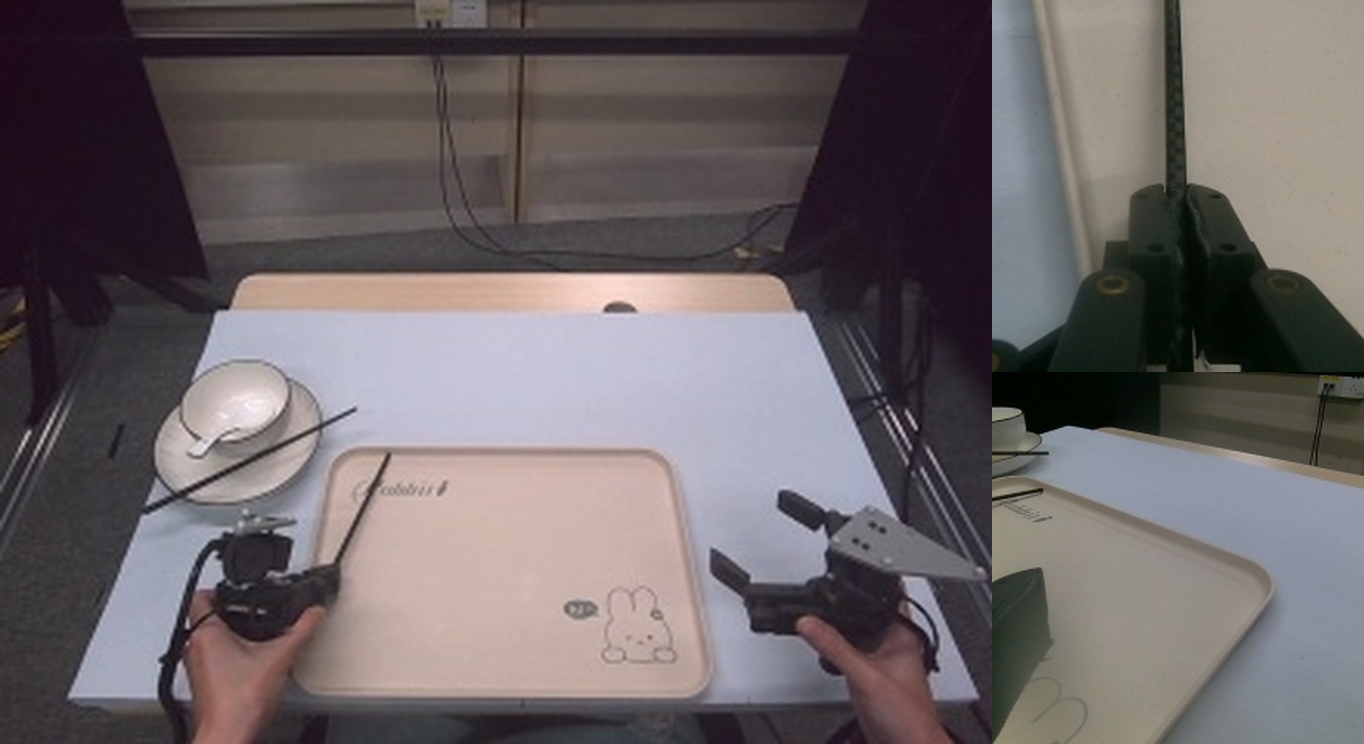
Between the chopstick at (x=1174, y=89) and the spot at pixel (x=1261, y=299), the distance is 79 millimetres.
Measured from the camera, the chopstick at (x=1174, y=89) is 129 millimetres away.
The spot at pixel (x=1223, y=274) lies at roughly 77 millimetres from the camera.
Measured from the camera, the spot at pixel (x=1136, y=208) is 94 millimetres away.
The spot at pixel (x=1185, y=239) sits 93 millimetres from the camera.
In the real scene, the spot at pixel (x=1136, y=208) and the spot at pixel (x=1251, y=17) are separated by 100 millimetres, point to point.
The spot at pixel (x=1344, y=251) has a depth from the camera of 137 millimetres.
